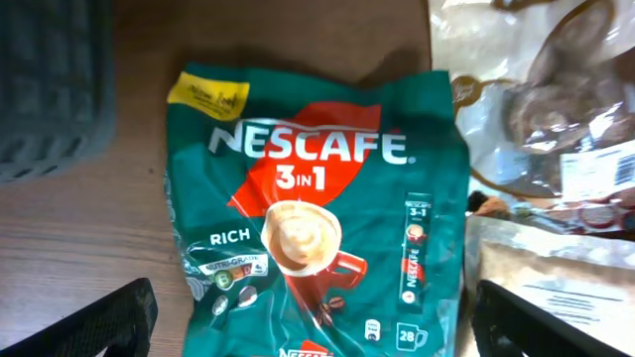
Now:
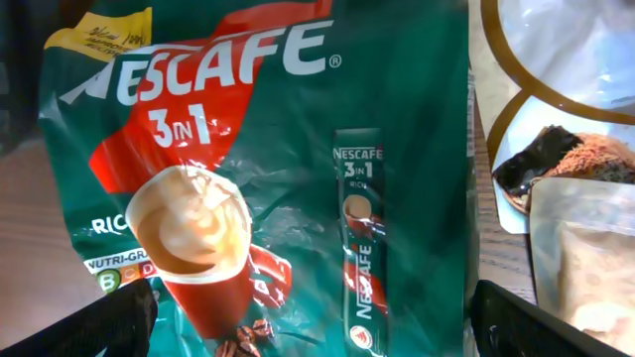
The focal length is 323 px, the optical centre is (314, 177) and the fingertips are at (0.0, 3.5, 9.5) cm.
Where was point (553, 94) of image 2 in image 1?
[477, 175]
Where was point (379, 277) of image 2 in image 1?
[421, 264]
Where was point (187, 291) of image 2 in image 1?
[295, 280]
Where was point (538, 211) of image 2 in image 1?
[469, 233]
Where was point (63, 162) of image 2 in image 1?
[190, 191]
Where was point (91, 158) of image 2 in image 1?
[236, 191]
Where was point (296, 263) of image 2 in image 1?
[369, 260]
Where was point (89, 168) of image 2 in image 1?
[219, 197]
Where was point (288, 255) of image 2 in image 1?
[364, 256]
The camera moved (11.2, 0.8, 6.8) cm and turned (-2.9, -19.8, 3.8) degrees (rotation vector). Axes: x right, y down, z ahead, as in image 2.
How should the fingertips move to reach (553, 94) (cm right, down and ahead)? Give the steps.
In image 1: (477, 175)
Lens distortion: small
Corrected for the turn = (477, 175) rotated by (2.9, 19.8, -3.8) degrees = (655, 137)
Parallax in x = 655 - 553 = 102 px
Pixels from centre = 655 - 314 = 341 px
Depth = (focal length * move right - pixels from centre * move ahead) / parallax = (323 * 11.2 - 341 * 6.8) / 102 = (3617.6 - 2318.8) / 102 = 1298.8 / 102 = 12.7 cm
Right of the camera = (x - centre x) * depth / focal length = (553 - 314) * 12.7 / 323 = 9.4 cm
Down from the camera = (y - centre y) * depth / focal length = (94 - 177) * 12.7 / 323 = -3.3 cm
From the fingertips = (right, down, depth) - fingertips = (9.4, -3.3, 12.7) - (0.0, 3.5, 9.5) = (9.4, -6.8, 3.2) cm
Would closing now pinch that exact spot? no
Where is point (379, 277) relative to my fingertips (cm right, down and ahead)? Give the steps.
In image 1: (421, 264)
Lens distortion: small
Corrected for the turn = (421, 264) rotated by (2.9, 19.8, -3.8) degrees = (571, 250)
Parallax in x = 571 - 379 = 192 px
Pixels from centre = 571 - 314 = 257 px
Depth = (focal length * move right - pixels from centre * move ahead) / parallax = (323 * 11.2 - 257 * 6.8) / 192 = (3617.6 - 1747.6) / 192 = 1870 / 192 = 9.7 cm
Right of the camera = (x - centre x) * depth / focal length = (379 - 314) * 9.7 / 323 = 2.0 cm
Down from the camera = (y - centre y) * depth / focal length = (277 - 177) * 9.7 / 323 = 3.0 cm
From the fingertips = (right, down, depth) - fingertips = (2.0, 3.0, 9.7) - (0.0, 3.5, 9.5) = (2.0, -0.5, 0.2) cm
Would closing now pinch that exact spot? yes
